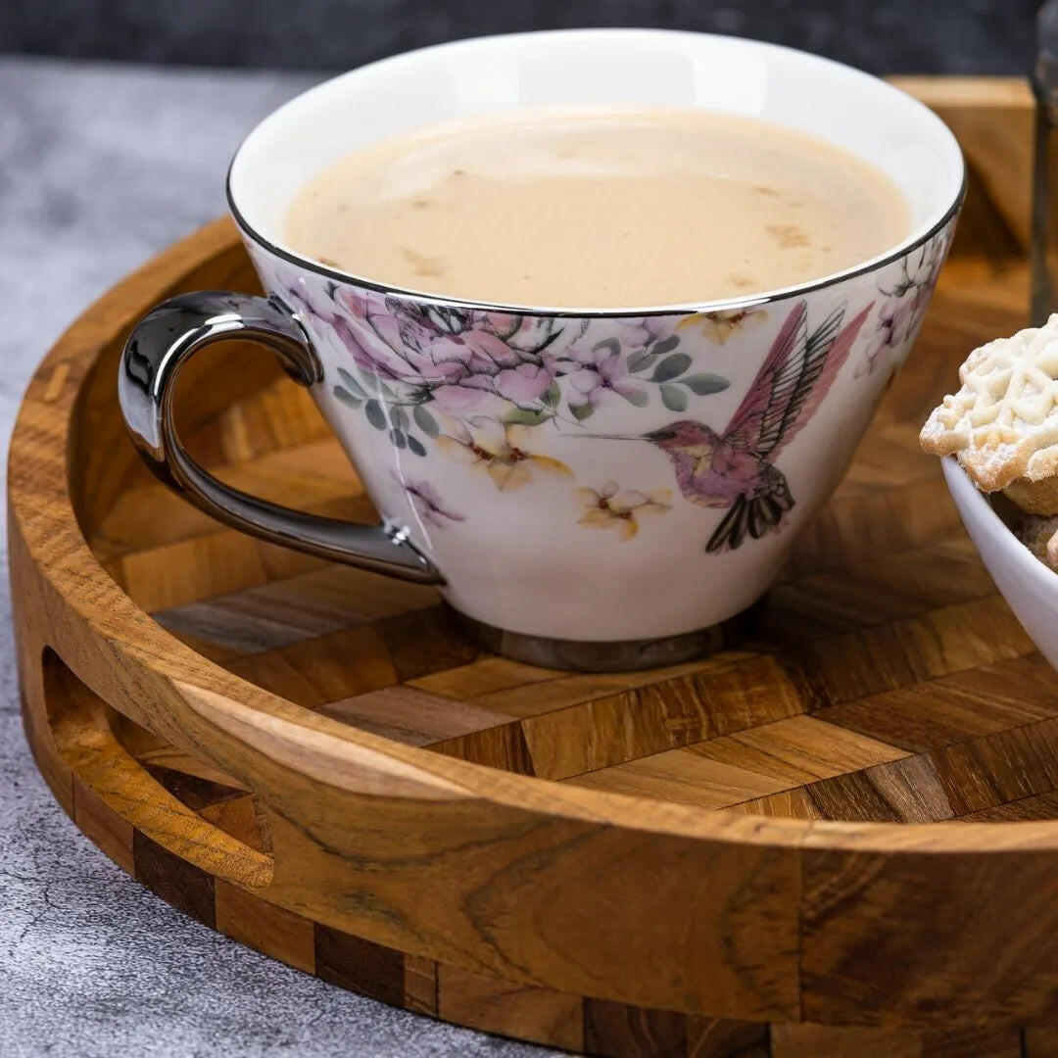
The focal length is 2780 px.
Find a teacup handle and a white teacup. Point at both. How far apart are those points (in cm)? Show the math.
Teacup handle: pixel (194, 480), depth: about 42.4 cm
White teacup: pixel (512, 379), depth: about 39.9 cm
Difference in the image plane: about 5.1 cm
Depth difference = 42.4 - 39.9 = 2.5 cm
Straight-line distance = sqrt(difference in the image plane^2 + depth difference^2) = sqrt(5.1^2 + 2.5^2) = 5.7 cm
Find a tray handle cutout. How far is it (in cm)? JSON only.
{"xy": [137, 786], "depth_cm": 41.1}
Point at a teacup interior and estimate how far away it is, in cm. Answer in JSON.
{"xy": [595, 82], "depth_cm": 49.0}
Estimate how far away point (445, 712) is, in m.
0.433
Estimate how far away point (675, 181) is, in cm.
45.8
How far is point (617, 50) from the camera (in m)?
0.490
